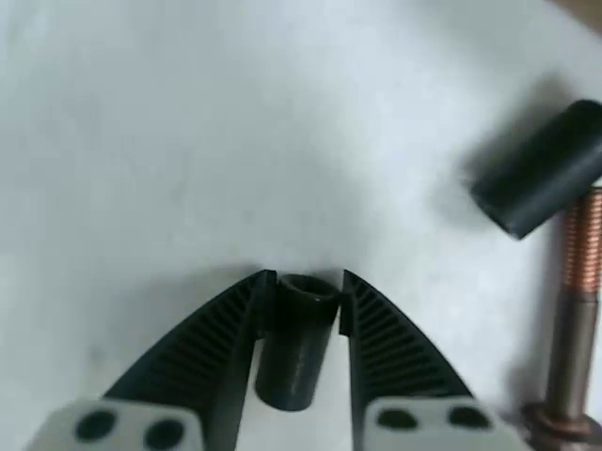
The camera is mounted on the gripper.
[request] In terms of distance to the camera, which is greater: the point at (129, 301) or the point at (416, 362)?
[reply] the point at (129, 301)
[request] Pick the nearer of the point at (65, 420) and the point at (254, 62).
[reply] the point at (65, 420)
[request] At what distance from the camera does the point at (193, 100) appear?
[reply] 0.138 metres
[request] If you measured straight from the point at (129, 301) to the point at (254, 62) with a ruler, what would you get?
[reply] 0.095 metres
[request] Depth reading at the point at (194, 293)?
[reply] 0.154 metres
